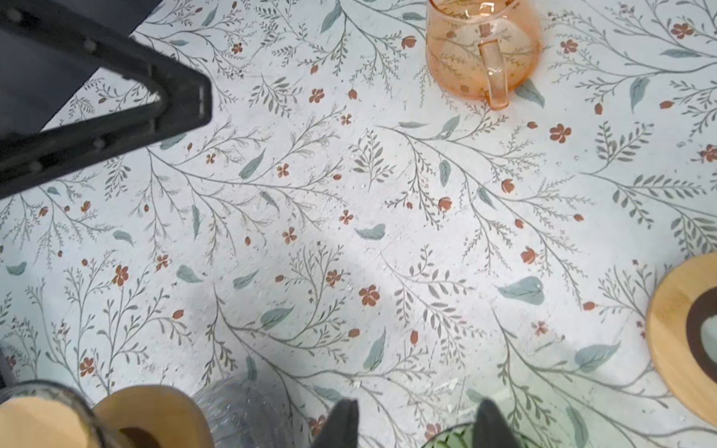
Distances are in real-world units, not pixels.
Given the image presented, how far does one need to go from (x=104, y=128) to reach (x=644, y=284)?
313mm

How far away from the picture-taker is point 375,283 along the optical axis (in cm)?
33.7

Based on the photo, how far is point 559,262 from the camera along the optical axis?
0.944ft

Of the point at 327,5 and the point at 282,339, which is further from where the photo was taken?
the point at 327,5

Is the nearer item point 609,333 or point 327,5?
point 609,333

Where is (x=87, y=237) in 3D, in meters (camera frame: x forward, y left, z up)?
(0.466, 0.273, -0.010)

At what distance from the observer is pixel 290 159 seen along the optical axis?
0.402m

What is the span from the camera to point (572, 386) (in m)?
0.266

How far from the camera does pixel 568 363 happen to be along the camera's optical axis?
27.0 centimetres

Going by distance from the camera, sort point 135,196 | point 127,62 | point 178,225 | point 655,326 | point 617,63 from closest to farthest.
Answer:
point 127,62 < point 655,326 < point 617,63 < point 178,225 < point 135,196

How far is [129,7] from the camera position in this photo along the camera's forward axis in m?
0.563

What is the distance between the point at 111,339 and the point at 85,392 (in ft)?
0.146

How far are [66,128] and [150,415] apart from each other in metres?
0.175

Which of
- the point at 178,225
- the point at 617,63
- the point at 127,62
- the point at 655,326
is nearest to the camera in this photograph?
the point at 127,62

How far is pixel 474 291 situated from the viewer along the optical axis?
306 millimetres

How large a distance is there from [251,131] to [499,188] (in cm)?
25.6

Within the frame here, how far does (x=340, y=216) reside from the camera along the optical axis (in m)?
0.365

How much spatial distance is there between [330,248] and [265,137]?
0.446 ft

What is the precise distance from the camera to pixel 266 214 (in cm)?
39.4

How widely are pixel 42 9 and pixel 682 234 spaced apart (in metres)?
0.349

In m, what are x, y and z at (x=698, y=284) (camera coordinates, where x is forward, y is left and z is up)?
(0.230, -0.213, -0.036)

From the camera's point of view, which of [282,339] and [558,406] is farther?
[282,339]

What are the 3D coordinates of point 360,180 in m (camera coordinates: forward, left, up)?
(0.368, -0.004, 0.038)
